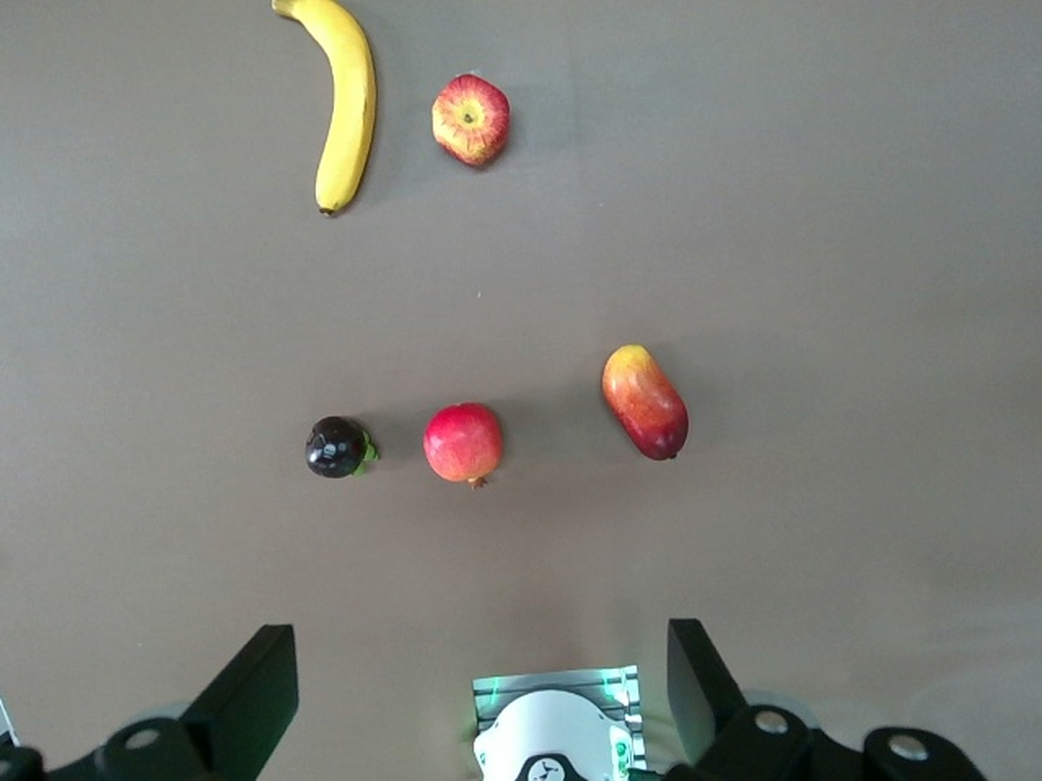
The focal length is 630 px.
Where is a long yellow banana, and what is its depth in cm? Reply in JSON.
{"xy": [331, 25], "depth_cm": 55.6}
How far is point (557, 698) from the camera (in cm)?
74.0
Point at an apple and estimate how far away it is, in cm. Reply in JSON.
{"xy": [472, 106], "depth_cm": 54.6}
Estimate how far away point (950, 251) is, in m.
0.604
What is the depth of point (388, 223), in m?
0.618
